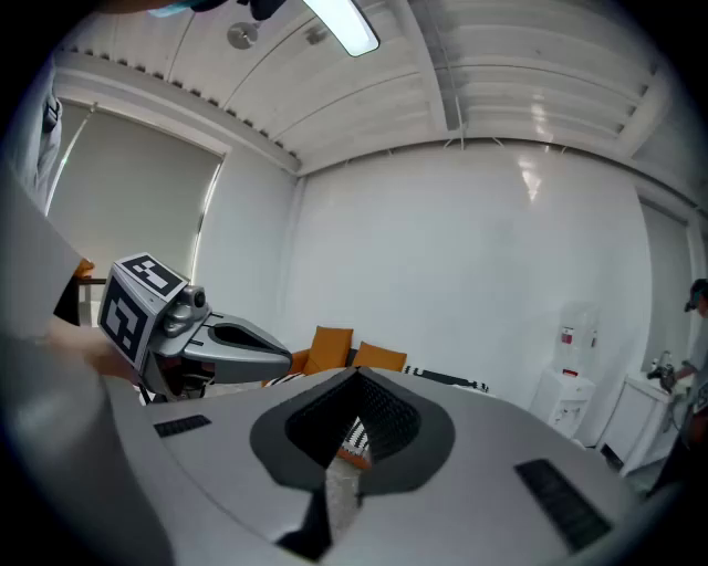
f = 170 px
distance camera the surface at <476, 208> ~1113 mm
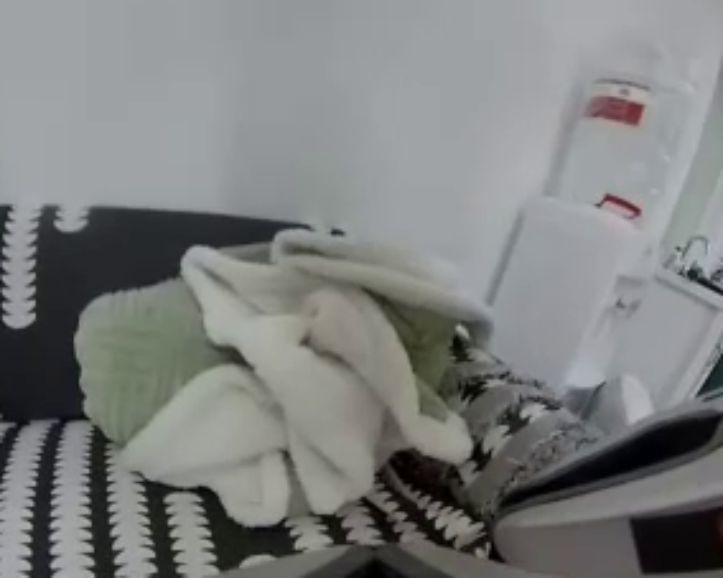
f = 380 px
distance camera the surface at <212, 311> ~410 mm
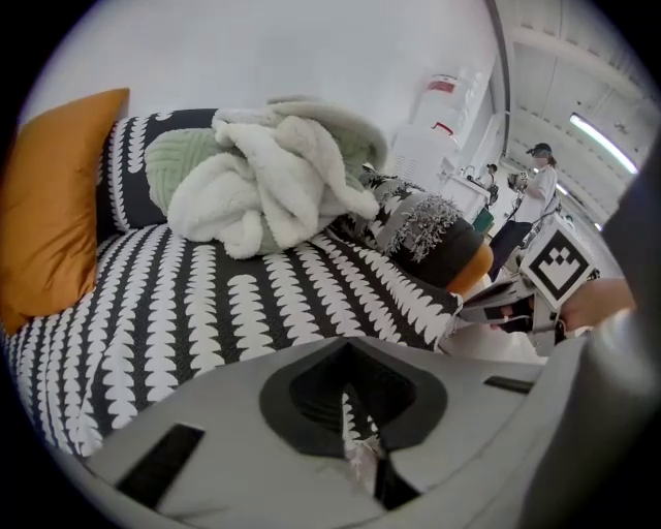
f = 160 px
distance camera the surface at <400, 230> ~291 mm
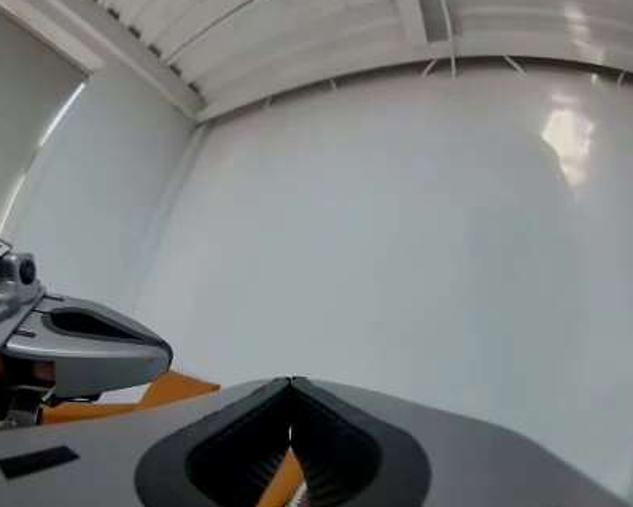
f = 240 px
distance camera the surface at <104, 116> ~1294 mm
